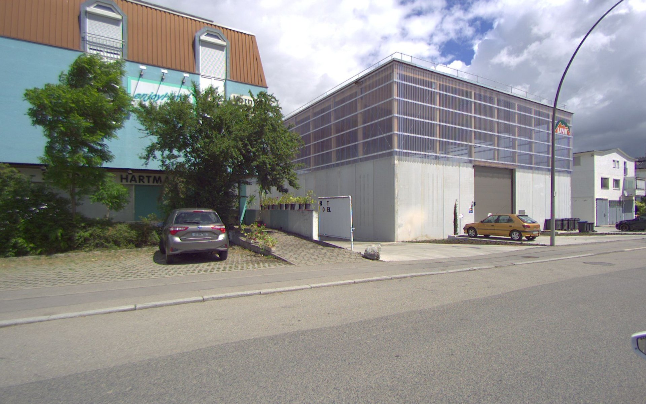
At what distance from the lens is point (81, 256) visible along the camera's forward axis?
10229 mm

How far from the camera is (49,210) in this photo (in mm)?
11475

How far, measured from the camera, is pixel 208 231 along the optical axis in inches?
367

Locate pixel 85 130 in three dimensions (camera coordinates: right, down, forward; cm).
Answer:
(-786, -233, 1086)

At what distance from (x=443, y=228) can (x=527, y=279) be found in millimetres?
19916

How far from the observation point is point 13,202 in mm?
11084

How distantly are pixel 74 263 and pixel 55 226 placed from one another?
4321 mm

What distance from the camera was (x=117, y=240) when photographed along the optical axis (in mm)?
12418

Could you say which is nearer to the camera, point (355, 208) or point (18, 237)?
point (18, 237)

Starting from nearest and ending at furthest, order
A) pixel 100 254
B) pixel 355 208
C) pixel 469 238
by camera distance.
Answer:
pixel 100 254 < pixel 469 238 < pixel 355 208

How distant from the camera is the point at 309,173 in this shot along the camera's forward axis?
34.6 metres

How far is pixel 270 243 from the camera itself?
1116 cm

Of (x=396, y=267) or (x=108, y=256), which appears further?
(x=108, y=256)

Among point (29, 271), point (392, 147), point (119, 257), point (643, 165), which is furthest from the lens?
point (643, 165)

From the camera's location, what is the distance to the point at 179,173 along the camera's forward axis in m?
13.5

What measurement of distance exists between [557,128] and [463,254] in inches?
1296

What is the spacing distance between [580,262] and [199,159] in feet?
45.4

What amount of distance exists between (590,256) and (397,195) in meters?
13.4

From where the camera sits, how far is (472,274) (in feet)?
26.2

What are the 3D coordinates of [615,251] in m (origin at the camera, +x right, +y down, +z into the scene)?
(11.21, 1.77, 12.80)

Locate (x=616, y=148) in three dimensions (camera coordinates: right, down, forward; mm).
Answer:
(42151, -7707, 47890)

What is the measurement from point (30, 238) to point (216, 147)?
685 centimetres

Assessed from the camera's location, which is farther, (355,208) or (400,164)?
(355,208)
